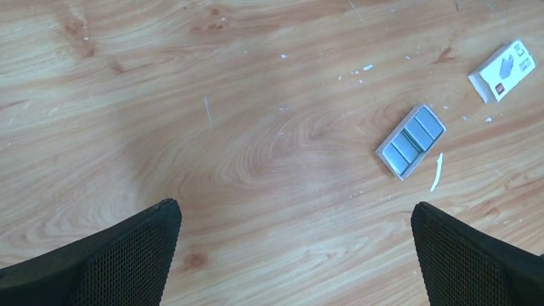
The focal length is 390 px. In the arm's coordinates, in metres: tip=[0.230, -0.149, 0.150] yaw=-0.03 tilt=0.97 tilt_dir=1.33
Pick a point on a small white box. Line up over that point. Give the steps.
Small white box: pixel (509, 64)
Where the gripper would land: (239, 194)
Offset right in the image ≈ 0.227 m
Offset up in the image ≈ 0.115 m
Image right, in the arm's axes = (cos(yaw), sin(yaw)) = (cos(-0.03), sin(-0.03)) = (1.000, -0.030)
Image up, in the arm's axes = (-sin(yaw), cos(yaw)) = (0.030, 1.000)
Move = offset right · image right + offset up · image up = 0.227 · (1.000, -0.030) + 0.115 · (0.030, 1.000) = (0.230, 0.108) m
Target = tip + move = (0.230, -0.149) + (0.230, 0.108) = (0.460, -0.041) m
Distance to move = √(0.230² + 0.108²) = 0.254 m
Already lined up (within 0.02 m)? 0.254 ≥ 0.02, so no
